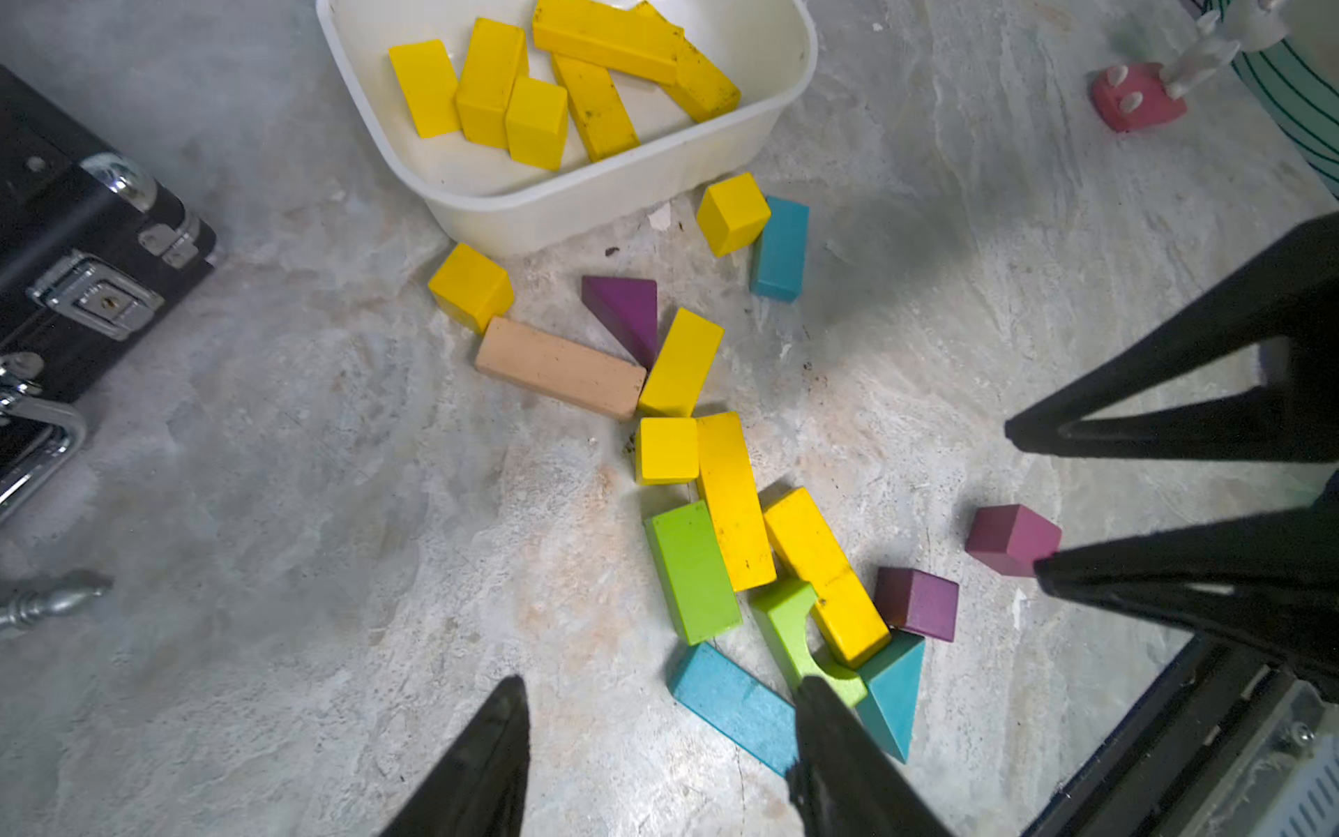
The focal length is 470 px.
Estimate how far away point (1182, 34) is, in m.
0.427
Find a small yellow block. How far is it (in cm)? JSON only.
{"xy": [471, 286], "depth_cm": 24.5}
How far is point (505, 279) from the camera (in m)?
0.252
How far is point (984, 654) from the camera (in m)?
0.278
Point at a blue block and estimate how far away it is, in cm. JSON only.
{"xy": [713, 687], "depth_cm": 23.7}
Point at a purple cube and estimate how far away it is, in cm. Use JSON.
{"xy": [913, 597], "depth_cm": 24.7}
